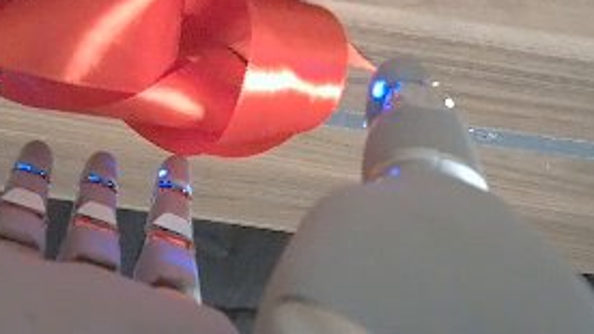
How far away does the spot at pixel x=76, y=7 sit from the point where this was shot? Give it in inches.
Approx. 5.2 in
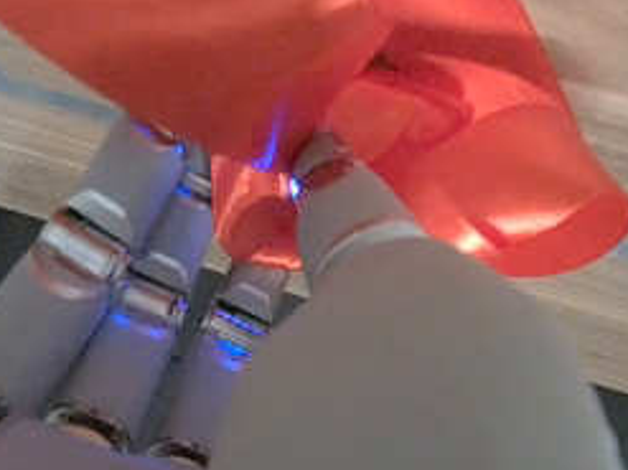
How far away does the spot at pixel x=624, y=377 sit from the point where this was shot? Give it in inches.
Approx. 16.5 in
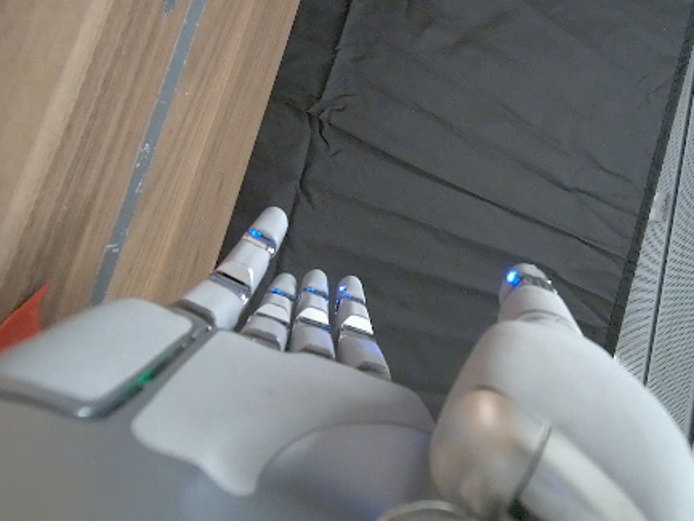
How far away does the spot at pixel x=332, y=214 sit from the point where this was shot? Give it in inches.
Approx. 24.6 in
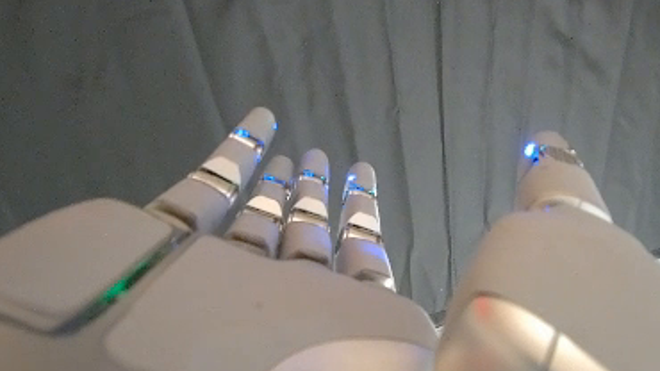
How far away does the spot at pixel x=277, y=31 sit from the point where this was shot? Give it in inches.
Approx. 23.5 in
